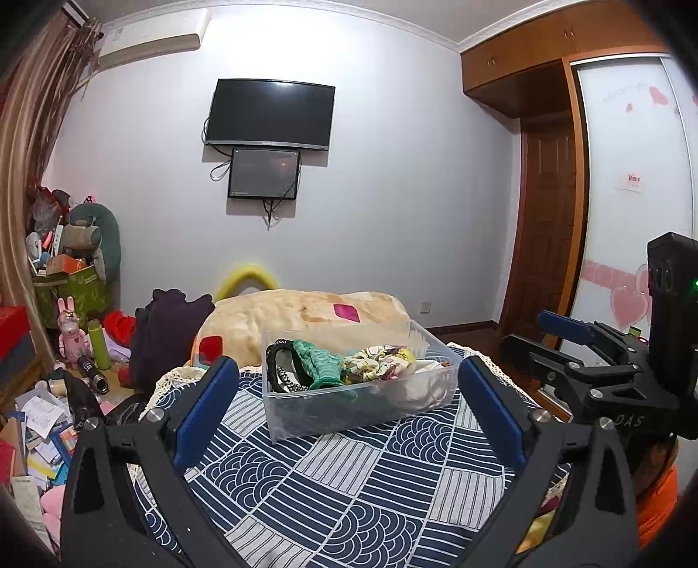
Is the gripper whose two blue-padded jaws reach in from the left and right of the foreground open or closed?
Open
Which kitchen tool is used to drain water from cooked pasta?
A colander
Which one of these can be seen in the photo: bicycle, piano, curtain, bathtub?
Curtain
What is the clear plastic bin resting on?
The clear plastic bin is on the blue-and-white patterned cloth.
How much extra distance from the camera does point column 502, row 218 have compared with the dark purple cloth at column 165, row 331?
about 144.5 cm
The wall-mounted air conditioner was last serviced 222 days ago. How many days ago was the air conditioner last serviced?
222 days
Is the beige quilt at column 305, row 315 in front of the floral cloth at column 374, row 360, as seen from the camera? Return a boolean.
false
What's farther from the viewpoint: the blue patterned cloth at column 349, row 480 or point column 344, row 420?
point column 344, row 420
